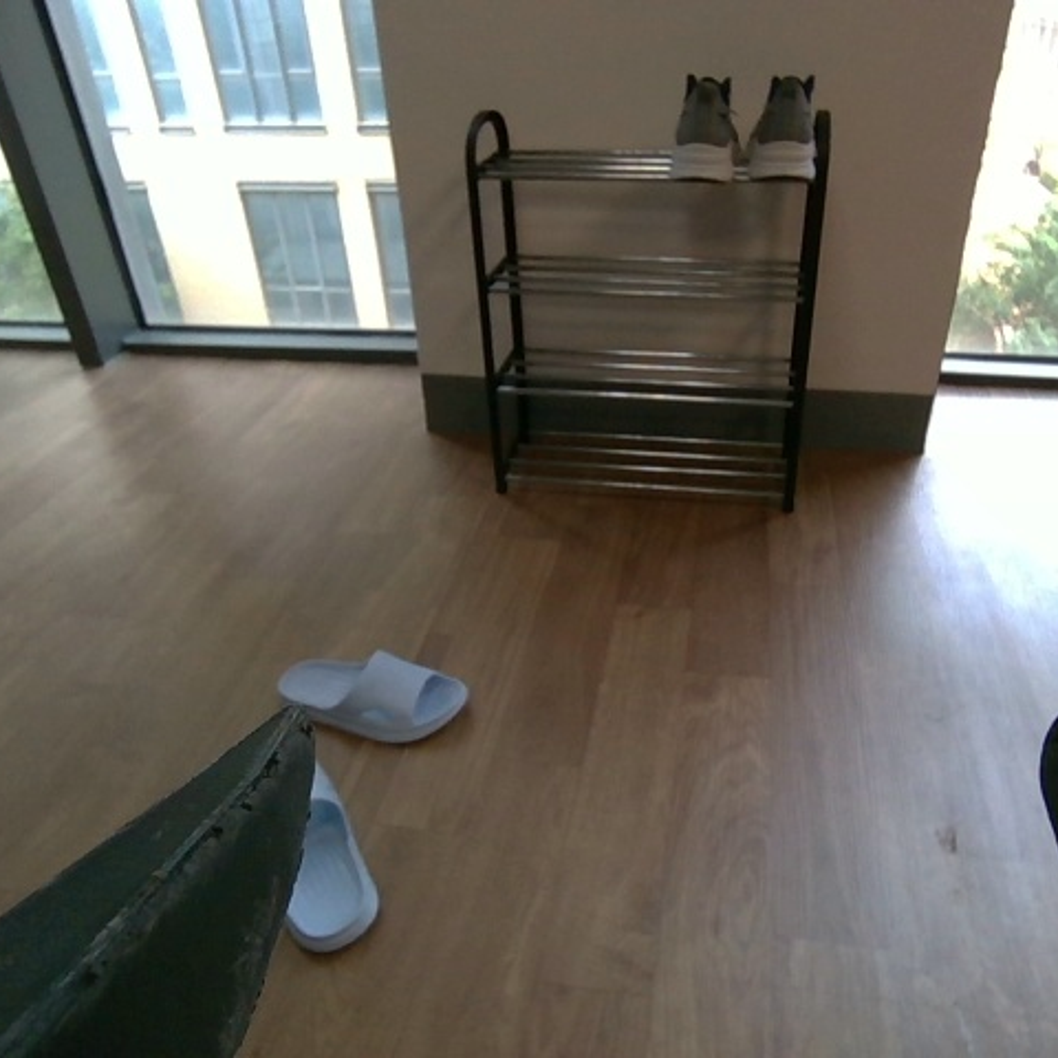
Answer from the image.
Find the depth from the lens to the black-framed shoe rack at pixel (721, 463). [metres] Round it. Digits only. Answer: 1.46
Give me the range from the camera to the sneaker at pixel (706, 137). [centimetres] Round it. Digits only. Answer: 114
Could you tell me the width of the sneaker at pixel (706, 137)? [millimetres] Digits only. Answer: 75
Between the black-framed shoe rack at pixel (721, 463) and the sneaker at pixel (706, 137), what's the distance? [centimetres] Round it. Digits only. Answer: 51
